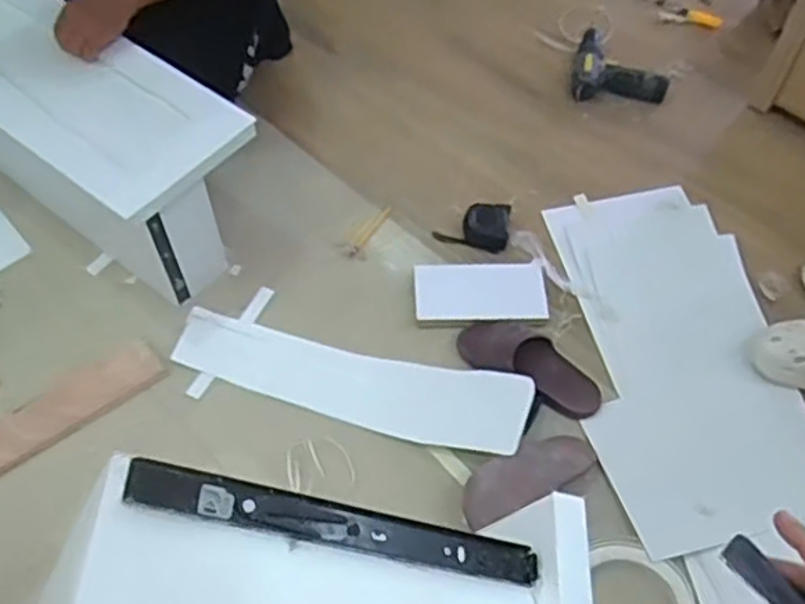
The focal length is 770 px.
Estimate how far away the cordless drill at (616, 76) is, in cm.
160.7
